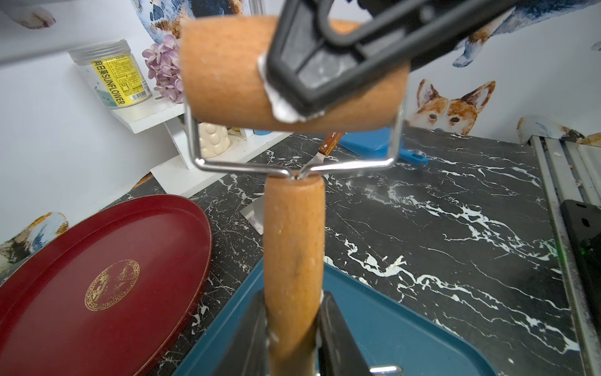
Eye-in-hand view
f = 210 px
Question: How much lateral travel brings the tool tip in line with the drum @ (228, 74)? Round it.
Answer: left: 2 centimetres

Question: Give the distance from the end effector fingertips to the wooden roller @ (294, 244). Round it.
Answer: 4 centimetres

